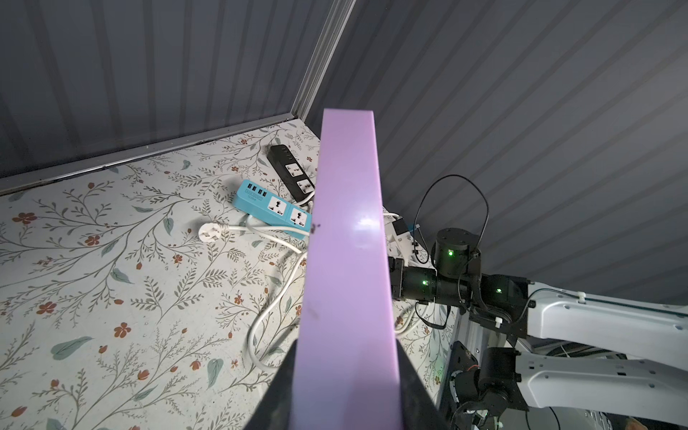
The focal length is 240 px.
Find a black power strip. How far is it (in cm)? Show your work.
Pixel: (287, 167)
Edge pixels: (273, 146), (306, 196)
Size in pixels = √((306 − 273)² + (196 − 146)²) = 60 px
Actual size ≈ 15.0 cm
Depth = focal length × actual size / size in pixels = 240 × 15.0 / 60 = 60.0 cm
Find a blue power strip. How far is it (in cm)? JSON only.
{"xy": [263, 205], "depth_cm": 47.6}
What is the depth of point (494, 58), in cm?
50.0
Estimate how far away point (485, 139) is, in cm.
56.6
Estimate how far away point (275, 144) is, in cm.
64.3
